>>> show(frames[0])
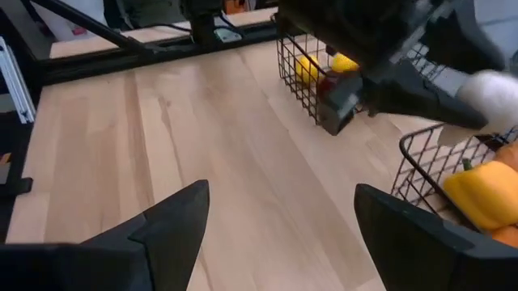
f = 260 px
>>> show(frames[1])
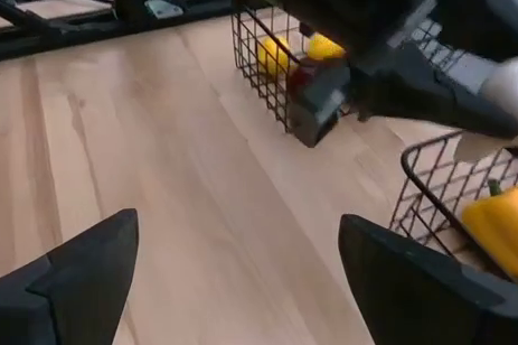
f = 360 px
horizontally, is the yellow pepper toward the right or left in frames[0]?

Right

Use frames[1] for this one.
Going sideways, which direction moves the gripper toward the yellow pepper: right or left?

Right

